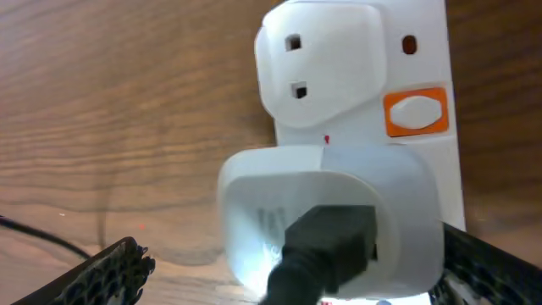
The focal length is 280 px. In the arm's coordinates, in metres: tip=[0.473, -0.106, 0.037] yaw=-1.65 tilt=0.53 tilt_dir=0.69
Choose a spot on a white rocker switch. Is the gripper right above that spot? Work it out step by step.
White rocker switch: at (415, 112)
Going straight down, the gripper lands at: (267, 252)
Error right in the image ≈ 0.046 m
Error up in the image ≈ 0.049 m
Image right, in the arm's axes = (cos(yaw), sin(yaw)) = (cos(-1.65), sin(-1.65)) = (-0.079, -0.997)
Image up, in the arm's axes = (-sin(yaw), cos(yaw)) = (0.997, -0.079)
Move = error right · image right + error up · image up = 0.046 · (-0.079, -0.997) + 0.049 · (0.997, -0.079) = (0.045, -0.050) m
Target = tip + move = (0.473, -0.106) + (0.045, -0.050) = (0.518, -0.156) m
Length of the move = √(0.045² + (-0.050)²) = 0.067 m
Lined up (within 0.02 m)? 0.067 ≥ 0.02, so no
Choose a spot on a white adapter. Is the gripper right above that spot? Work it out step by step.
White adapter: at (326, 185)
Going straight down, the gripper lands at: (267, 252)
Error right in the image ≈ 0.022 m
Error up in the image ≈ 0.027 m
Image right, in the arm's axes = (cos(yaw), sin(yaw)) = (cos(-1.65), sin(-1.65)) = (-0.079, -0.997)
Image up, in the arm's axes = (-sin(yaw), cos(yaw)) = (0.997, -0.079)
Move = error right · image right + error up · image up = 0.022 · (-0.079, -0.997) + 0.027 · (0.997, -0.079) = (0.025, -0.024) m
Target = tip + move = (0.473, -0.106) + (0.025, -0.024) = (0.498, -0.130) m
Length of the move = √(0.025² + (-0.024)²) = 0.035 m
Lined up (within 0.02 m)? 0.035 ≥ 0.02, so no
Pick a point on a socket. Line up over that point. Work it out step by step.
Socket: at (428, 71)
Going straight down, the gripper lands at: (267, 252)
Error right in the image ≈ 0.049 m
Error up in the image ≈ 0.062 m
Image right, in the arm's axes = (cos(yaw), sin(yaw)) = (cos(-1.65), sin(-1.65)) = (-0.079, -0.997)
Image up, in the arm's axes = (-sin(yaw), cos(yaw)) = (0.997, -0.079)
Move = error right · image right + error up · image up = 0.049 · (-0.079, -0.997) + 0.062 · (0.997, -0.079) = (0.058, -0.054) m
Target = tip + move = (0.473, -0.106) + (0.058, -0.054) = (0.531, -0.160) m
Length of the move = √(0.058² + (-0.054)²) = 0.079 m
Already lined up (within 0.02 m)? 0.079 ≥ 0.02, so no
